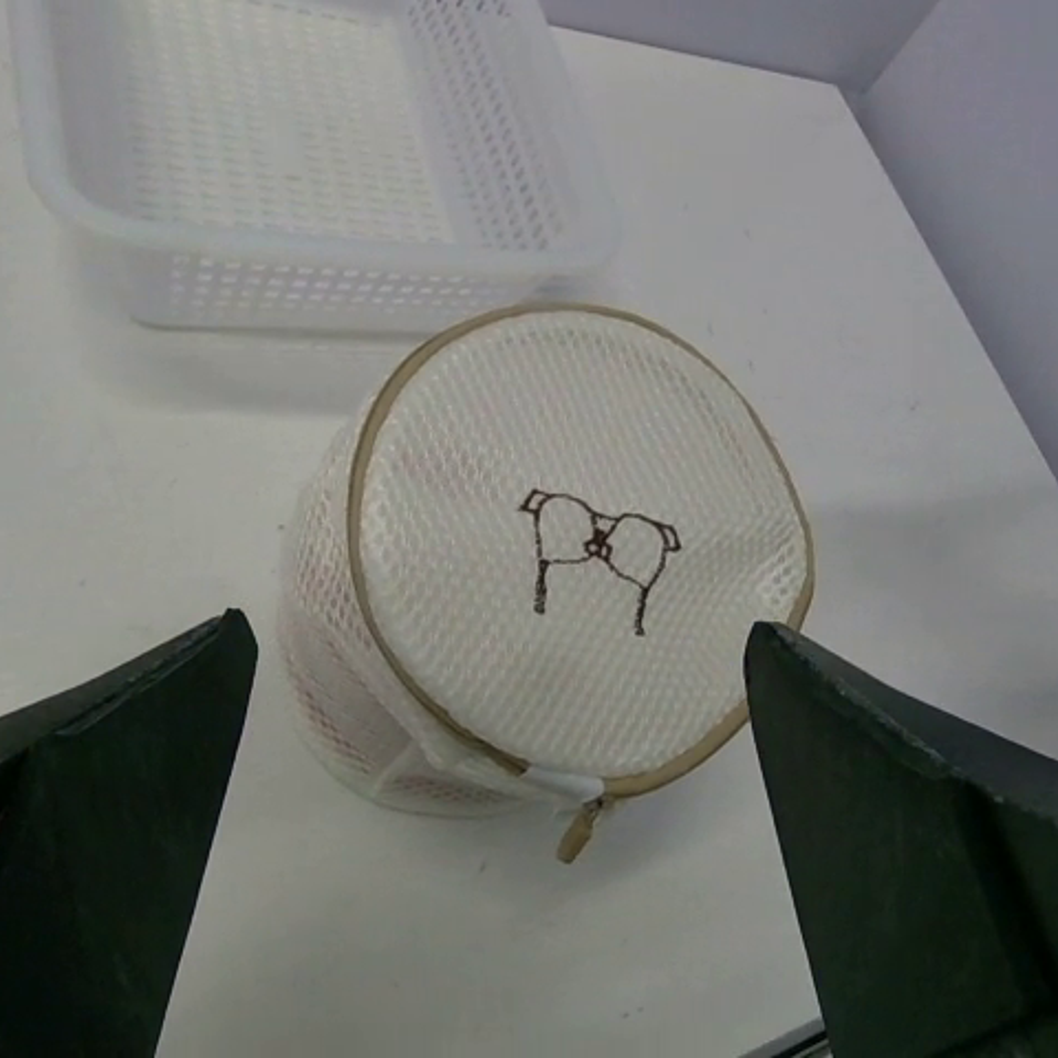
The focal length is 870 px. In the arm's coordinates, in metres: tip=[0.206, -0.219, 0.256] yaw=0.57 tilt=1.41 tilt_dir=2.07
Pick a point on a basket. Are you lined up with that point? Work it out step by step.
Basket: pixel (278, 164)
Going straight down, the gripper lands at: (263, 852)
Gap right in the image: about -0.056 m
Gap up in the image: about 0.377 m
Image right, in the arm's axes = (cos(yaw), sin(yaw)) = (cos(0.57), sin(0.57)) = (0.842, 0.540)
Image up, in the arm's axes = (-sin(yaw), cos(yaw)) = (-0.540, 0.842)
Move = gap right * image right + gap up * image up = -0.056 * (0.842, 0.540) + 0.377 * (-0.540, 0.842) = (-0.251, 0.287) m
Goal = tip + move = (0.206, -0.219) + (-0.251, 0.287) = (-0.045, 0.068) m
Distance to move = sqrt((-0.251)^2 + 0.287^2) = 0.381 m
Lined up (within 0.02 m)? 0.381 >= 0.02, so no
